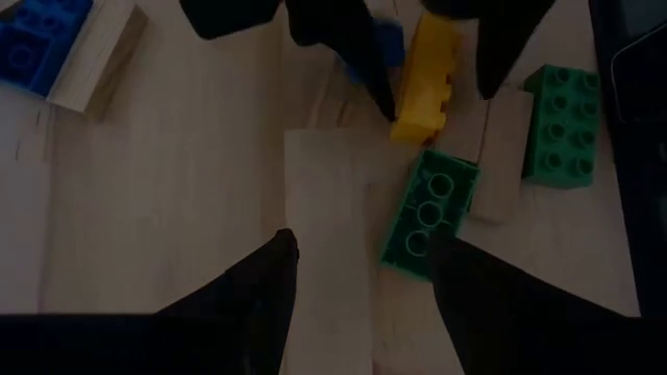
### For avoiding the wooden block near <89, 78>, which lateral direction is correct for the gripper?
right

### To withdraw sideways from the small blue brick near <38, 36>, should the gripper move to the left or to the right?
right

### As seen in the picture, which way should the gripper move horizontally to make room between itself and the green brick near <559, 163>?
left

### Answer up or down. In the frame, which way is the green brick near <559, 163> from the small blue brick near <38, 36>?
down

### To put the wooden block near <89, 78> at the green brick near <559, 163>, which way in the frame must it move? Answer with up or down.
down

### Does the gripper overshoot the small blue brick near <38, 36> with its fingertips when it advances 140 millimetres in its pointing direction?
yes

